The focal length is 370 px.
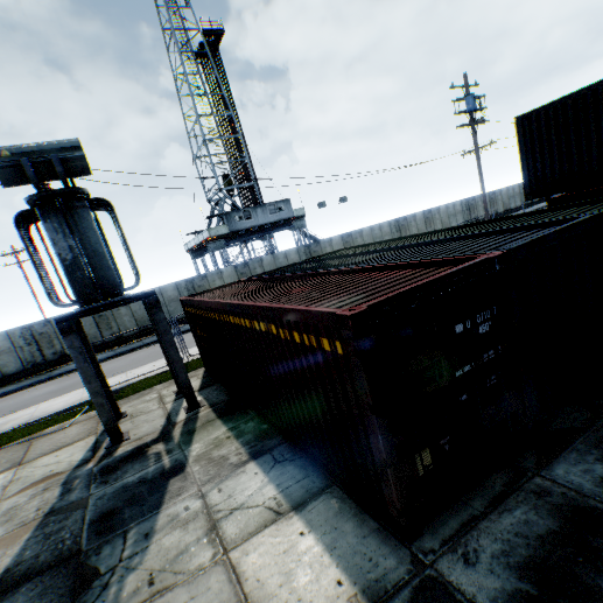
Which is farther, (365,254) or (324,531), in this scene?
(365,254)

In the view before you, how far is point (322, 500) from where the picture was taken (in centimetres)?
556

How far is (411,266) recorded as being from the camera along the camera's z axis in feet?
21.1

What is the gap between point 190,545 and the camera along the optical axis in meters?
5.49

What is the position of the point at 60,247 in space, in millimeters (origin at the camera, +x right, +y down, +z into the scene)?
(-5870, -1269, 9628)

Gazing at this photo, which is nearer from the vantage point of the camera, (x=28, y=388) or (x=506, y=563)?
(x=506, y=563)

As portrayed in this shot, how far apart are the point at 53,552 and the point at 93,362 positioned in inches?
255

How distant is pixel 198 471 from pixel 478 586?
5587 mm

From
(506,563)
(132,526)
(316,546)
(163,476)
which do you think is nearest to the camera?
(506,563)

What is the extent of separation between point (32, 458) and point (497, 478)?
40.4 feet

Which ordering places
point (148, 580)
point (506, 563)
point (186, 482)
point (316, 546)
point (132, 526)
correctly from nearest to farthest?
point (506, 563), point (316, 546), point (148, 580), point (132, 526), point (186, 482)

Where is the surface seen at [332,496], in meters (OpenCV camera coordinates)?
(0.50, 3.05, 5.60)

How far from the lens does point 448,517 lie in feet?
14.9

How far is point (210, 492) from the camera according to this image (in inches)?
263

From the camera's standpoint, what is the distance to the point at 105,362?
81.6ft

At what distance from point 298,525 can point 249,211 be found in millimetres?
33638

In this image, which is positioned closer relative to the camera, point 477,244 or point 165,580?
point 165,580

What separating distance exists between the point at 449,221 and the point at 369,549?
4339 cm

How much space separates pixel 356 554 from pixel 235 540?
1.91 metres

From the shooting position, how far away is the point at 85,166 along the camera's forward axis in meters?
9.14

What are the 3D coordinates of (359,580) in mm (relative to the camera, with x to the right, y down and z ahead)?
(679, 3237, 4064)

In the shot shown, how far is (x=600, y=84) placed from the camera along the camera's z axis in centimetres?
1126

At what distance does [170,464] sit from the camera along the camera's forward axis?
321 inches
